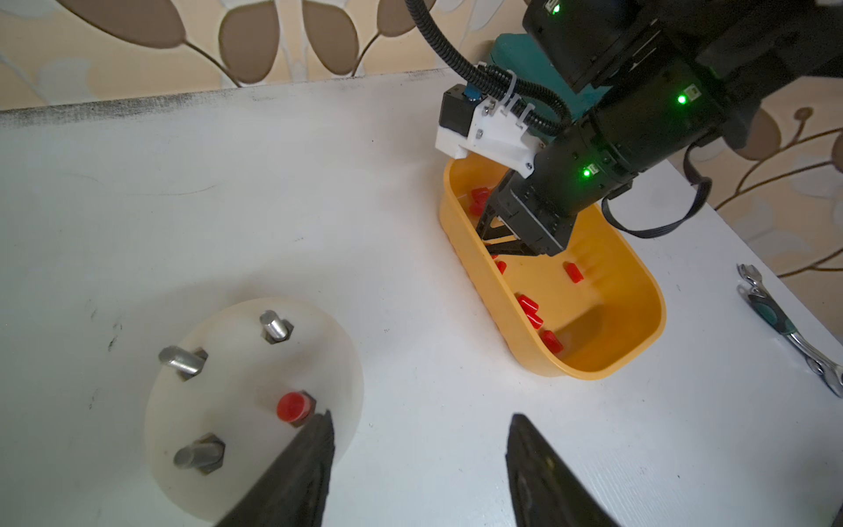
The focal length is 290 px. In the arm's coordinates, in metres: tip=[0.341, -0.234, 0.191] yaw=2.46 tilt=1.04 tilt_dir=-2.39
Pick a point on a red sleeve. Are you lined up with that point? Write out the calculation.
Red sleeve: at (292, 406)
Where the gripper would land, going straight down: (370, 445)
Offset right in the picture ≈ -0.047 m
Offset up in the picture ≈ 0.010 m
Picture right, in the arm's axes = (cos(yaw), sin(yaw)) = (cos(2.46), sin(2.46)) = (-0.777, 0.630)
Picture up, in the arm's axes = (-sin(yaw), cos(yaw)) = (-0.630, -0.777)
Move = offset right · picture right + offset up · picture up = -0.047 · (-0.777, 0.630) + 0.010 · (-0.630, -0.777) = (0.030, -0.037) m
Target = tip + move = (0.341, -0.234) + (0.030, -0.037) = (0.371, -0.271) m
Distance to move = √(0.030² + (-0.037)²) = 0.048 m
Lined up (within 0.02 m)? 0.048 ≥ 0.02, so no
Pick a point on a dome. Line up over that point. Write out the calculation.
Dome: at (236, 400)
Where the gripper would land, going straight down: (370, 445)
Offset right in the picture ≈ -0.074 m
Offset up in the picture ≈ 0.013 m
Picture right, in the arm's axes = (cos(yaw), sin(yaw)) = (cos(2.46), sin(2.46)) = (-0.777, 0.630)
Picture up, in the arm's axes = (-sin(yaw), cos(yaw)) = (-0.630, -0.777)
Move = offset right · picture right + offset up · picture up = -0.074 · (-0.777, 0.630) + 0.013 · (-0.630, -0.777) = (0.049, -0.057) m
Target = tip + move = (0.341, -0.234) + (0.049, -0.057) = (0.390, -0.291) m
Distance to move = √(0.049² + (-0.057)²) = 0.075 m
Lined up to begin with (within 0.02 m)? 0.075 ≥ 0.02, so no
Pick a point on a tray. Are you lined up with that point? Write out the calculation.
Tray: at (660, 314)
Where the gripper would land, going straight down: (370, 445)
Offset right in the picture ≈ 0.261 m
Offset up in the picture ≈ 0.102 m
Picture right, in the arm's axes = (cos(yaw), sin(yaw)) = (cos(2.46), sin(2.46)) = (-0.777, 0.630)
Picture up, in the arm's axes = (-sin(yaw), cos(yaw)) = (-0.630, -0.777)
Move = offset right · picture right + offset up · picture up = 0.261 · (-0.777, 0.630) + 0.102 · (-0.630, -0.777) = (-0.267, 0.085) m
Target = tip + move = (0.341, -0.234) + (-0.267, 0.085) = (0.074, -0.149) m
Distance to move = √((-0.267)² + 0.085²) = 0.280 m
Lined up (within 0.02 m)? 0.280 ≥ 0.02, so no
